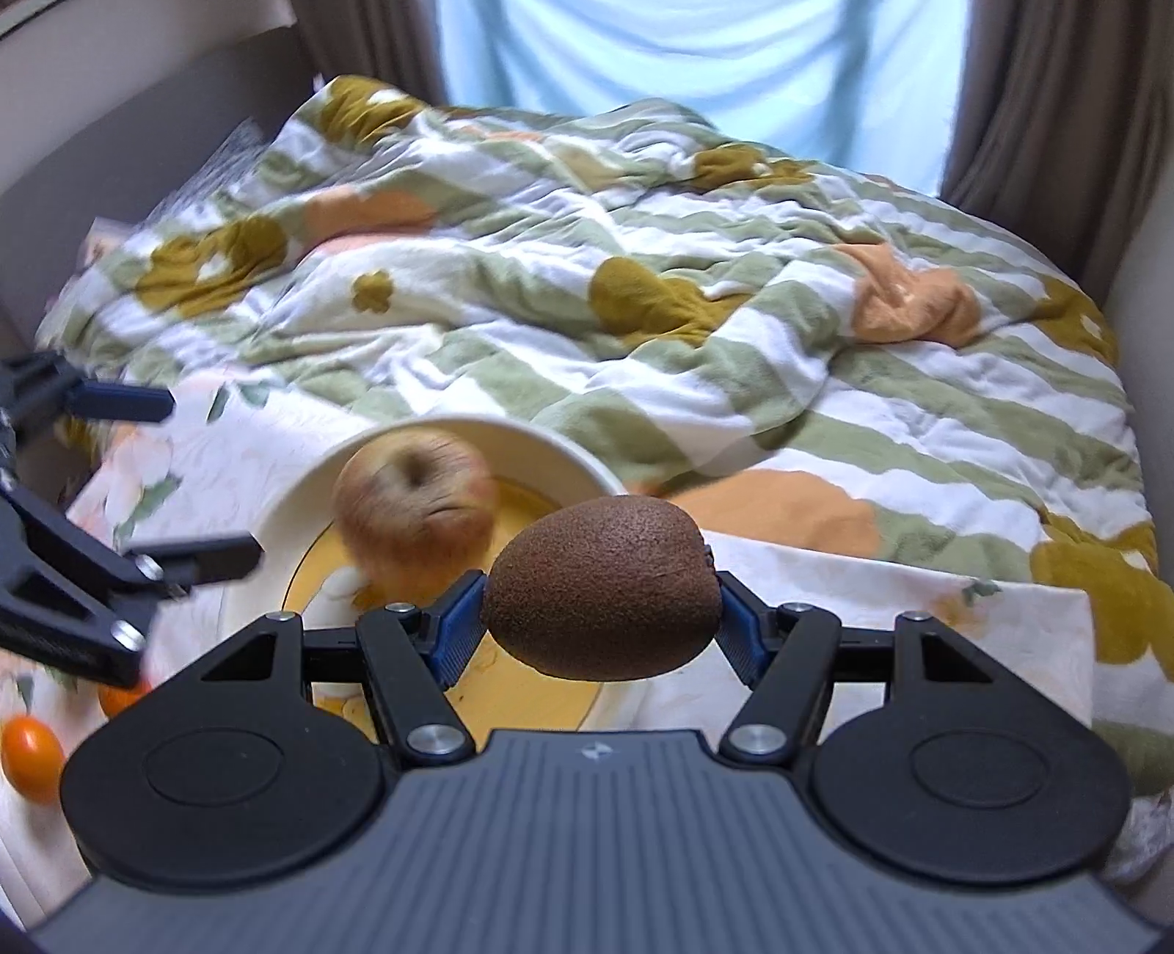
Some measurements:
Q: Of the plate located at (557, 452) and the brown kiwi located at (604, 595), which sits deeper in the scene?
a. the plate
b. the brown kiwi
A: a
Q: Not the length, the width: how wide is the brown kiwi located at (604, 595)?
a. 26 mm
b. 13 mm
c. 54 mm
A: c
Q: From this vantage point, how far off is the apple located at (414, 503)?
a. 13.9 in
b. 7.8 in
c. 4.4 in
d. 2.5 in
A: b
